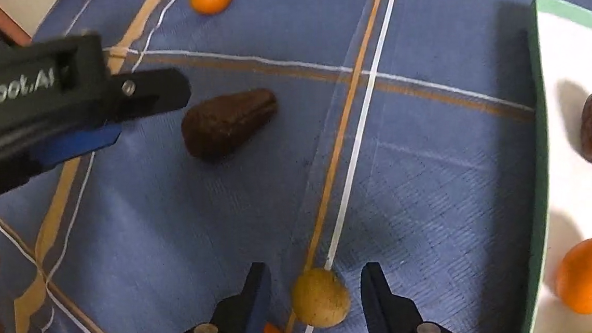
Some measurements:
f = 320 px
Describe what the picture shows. A robot gripper is over a blue cloth with orange and white lines, with a round yellowish fruit between its fingers, a dark brown pear-shaped object nearby, and part of a white tray with a green rim holding an orange item at the right.
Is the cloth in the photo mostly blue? Yes, mostly blue.
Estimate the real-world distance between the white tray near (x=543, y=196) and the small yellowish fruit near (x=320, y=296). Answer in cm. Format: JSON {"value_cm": 10.6}
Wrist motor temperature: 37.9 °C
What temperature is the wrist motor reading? 37.9 °C
